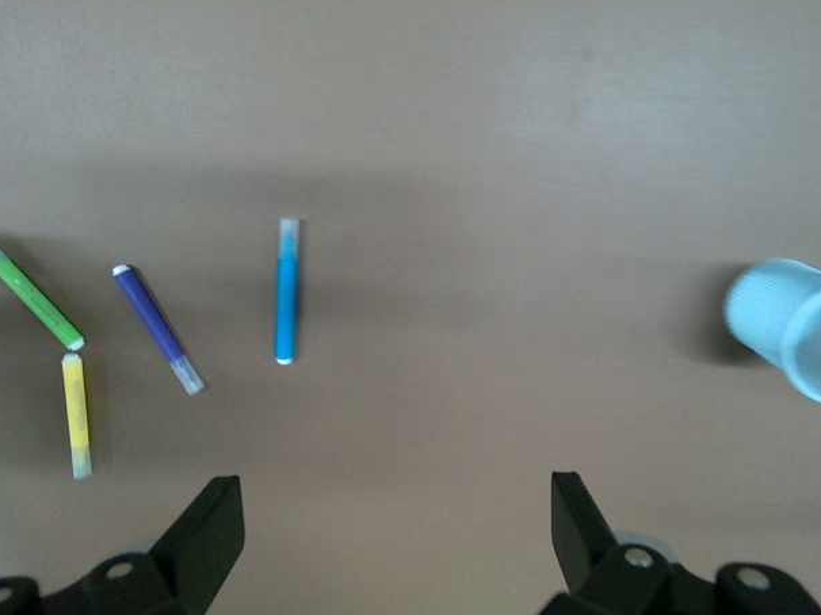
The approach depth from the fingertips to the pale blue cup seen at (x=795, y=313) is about 19.2 centimeters.
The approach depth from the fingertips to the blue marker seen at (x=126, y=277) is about 30.3 centimeters.
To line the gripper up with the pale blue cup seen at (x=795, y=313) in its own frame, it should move 26.1 centimeters right and 2.3 centimeters up.
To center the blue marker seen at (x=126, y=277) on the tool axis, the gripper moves 25.6 centimeters left and 3.8 centimeters up.
